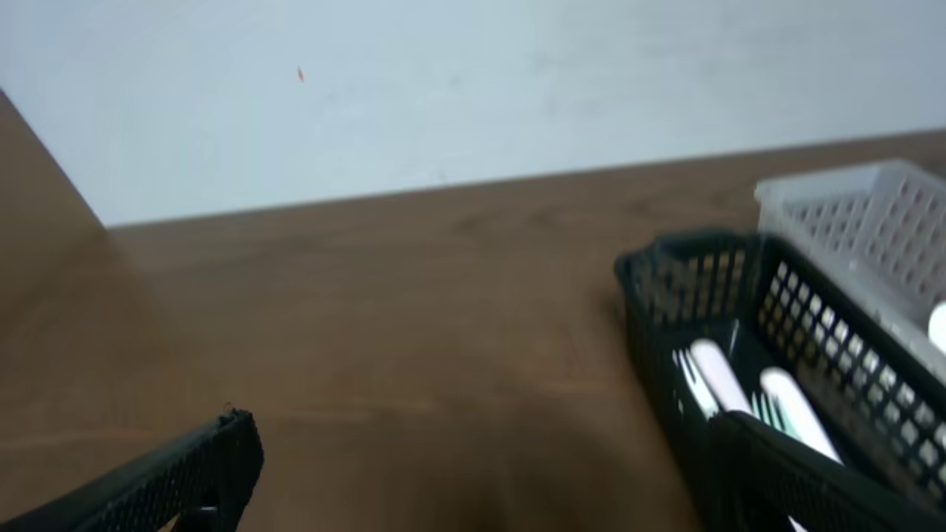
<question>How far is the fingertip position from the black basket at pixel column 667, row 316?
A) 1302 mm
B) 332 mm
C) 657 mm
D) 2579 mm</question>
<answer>B</answer>
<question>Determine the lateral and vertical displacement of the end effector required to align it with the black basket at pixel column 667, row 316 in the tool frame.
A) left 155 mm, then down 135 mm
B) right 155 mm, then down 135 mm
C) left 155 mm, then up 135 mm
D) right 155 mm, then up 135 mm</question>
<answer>B</answer>
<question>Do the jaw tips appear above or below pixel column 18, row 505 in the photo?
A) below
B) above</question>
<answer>B</answer>
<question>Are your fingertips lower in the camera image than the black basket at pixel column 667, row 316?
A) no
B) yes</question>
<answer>B</answer>
